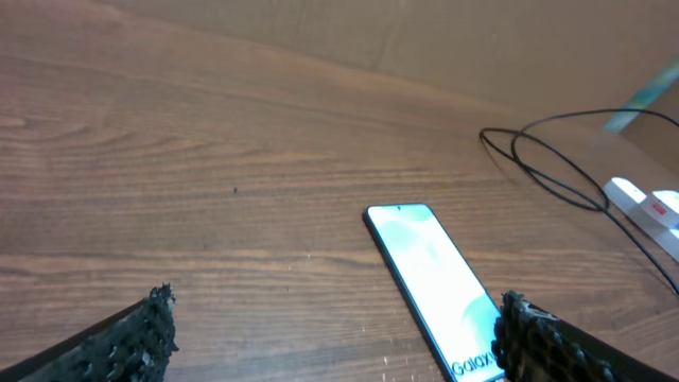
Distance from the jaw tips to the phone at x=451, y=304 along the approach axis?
Looks like 12.7 cm.
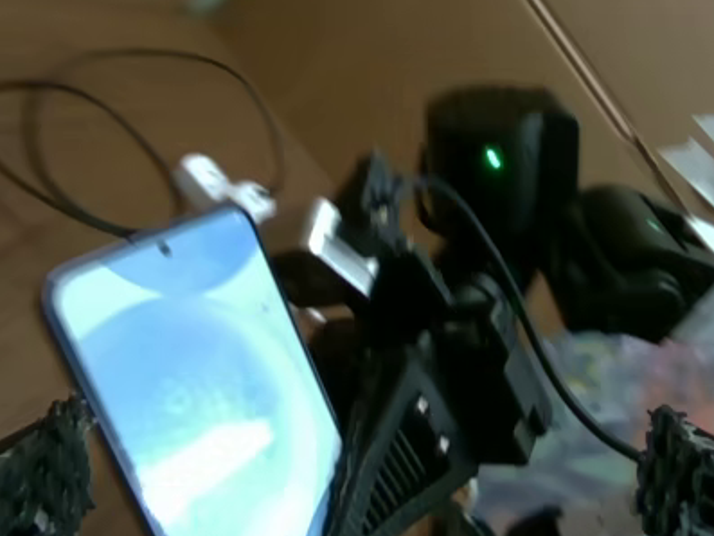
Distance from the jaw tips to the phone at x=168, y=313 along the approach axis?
Looks like 6.1 cm.
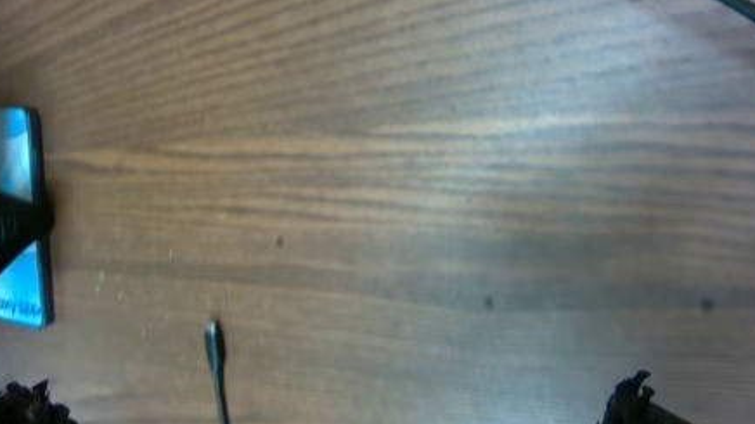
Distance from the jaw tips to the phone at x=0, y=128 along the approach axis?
Looks like 30.5 cm.
